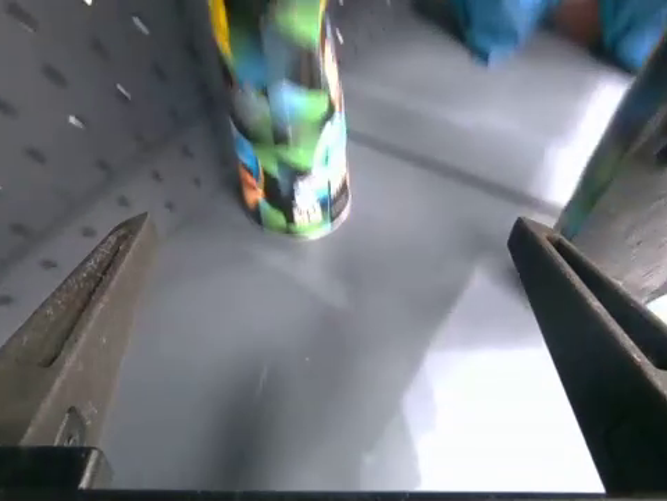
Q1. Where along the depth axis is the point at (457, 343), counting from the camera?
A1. 23.4 cm

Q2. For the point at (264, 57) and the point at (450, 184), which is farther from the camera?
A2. The point at (450, 184)

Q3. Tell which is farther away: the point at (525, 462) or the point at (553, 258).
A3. The point at (525, 462)

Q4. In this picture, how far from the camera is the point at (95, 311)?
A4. 8.1 cm

